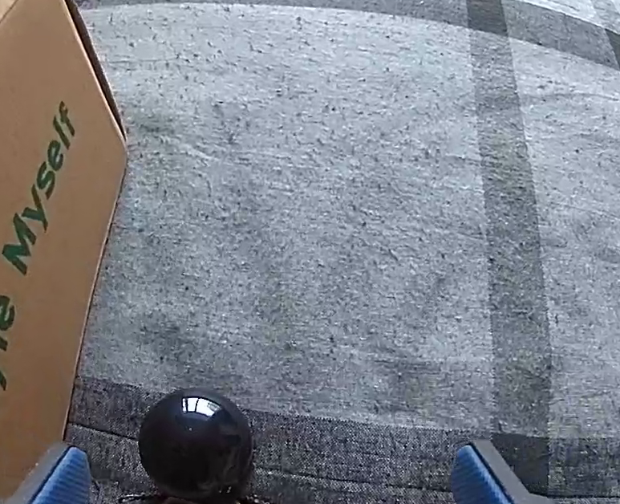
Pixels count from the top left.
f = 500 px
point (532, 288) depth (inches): 8.0
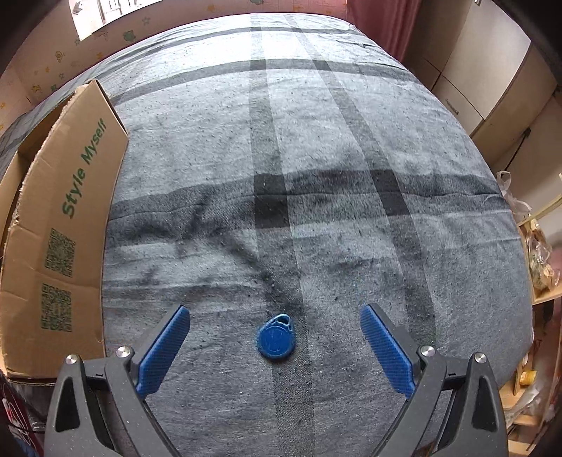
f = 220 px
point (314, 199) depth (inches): 7.3
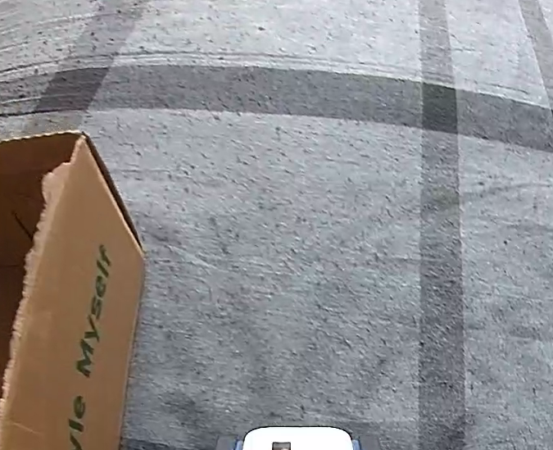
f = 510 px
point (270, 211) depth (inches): 13.3
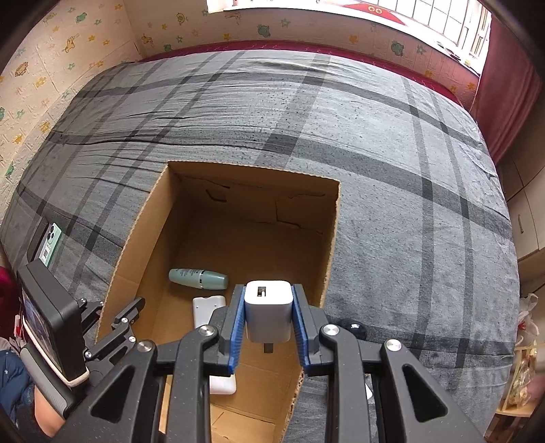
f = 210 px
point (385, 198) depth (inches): 12.7
